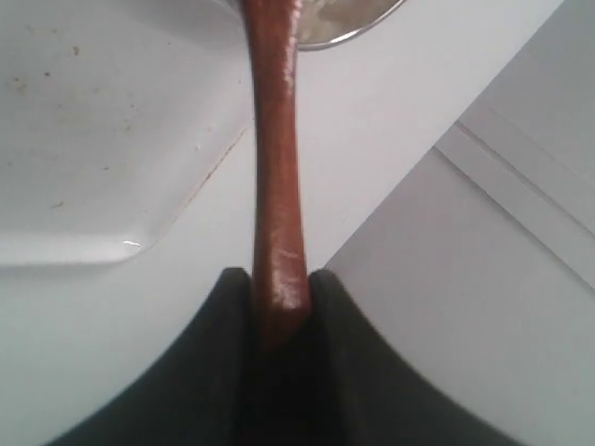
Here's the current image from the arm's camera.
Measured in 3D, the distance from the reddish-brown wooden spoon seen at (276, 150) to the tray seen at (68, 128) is 19cm.
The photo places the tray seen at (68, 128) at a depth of 26cm.
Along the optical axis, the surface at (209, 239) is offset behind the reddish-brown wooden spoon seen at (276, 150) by 32cm.
